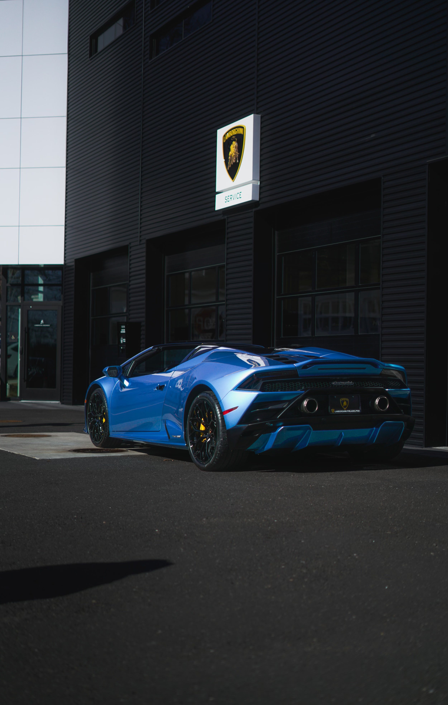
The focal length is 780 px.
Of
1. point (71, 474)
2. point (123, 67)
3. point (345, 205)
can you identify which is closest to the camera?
point (71, 474)

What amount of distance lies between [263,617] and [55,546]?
64.8 inches

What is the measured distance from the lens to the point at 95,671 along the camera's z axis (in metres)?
2.66

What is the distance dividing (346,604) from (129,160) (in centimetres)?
1715

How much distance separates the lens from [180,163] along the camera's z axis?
56.1ft

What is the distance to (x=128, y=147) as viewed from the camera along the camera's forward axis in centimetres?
1933

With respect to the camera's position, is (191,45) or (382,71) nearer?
(382,71)

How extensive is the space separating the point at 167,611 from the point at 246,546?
116cm

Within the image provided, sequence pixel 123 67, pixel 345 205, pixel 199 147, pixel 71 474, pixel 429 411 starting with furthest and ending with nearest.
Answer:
pixel 123 67 > pixel 199 147 > pixel 345 205 > pixel 429 411 > pixel 71 474

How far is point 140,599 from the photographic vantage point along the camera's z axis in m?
3.47

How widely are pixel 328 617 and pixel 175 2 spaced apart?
1720 cm

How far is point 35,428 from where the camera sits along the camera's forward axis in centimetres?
1316

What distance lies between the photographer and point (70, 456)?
8.73 m

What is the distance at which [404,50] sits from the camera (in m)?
11.4

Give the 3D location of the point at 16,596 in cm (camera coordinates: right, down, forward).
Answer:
(-93, 109, 350)

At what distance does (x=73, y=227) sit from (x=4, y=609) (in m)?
19.8

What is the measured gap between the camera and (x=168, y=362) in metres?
18.1

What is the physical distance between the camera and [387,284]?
11.6 metres

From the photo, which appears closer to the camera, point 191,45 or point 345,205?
point 345,205

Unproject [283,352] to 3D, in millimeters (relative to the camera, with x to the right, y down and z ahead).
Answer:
(632, -4, 8242)

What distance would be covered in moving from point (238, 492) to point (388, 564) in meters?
2.31

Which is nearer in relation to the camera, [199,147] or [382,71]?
[382,71]

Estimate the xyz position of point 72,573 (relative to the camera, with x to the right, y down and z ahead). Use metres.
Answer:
(-0.75, 1.10, 3.87)
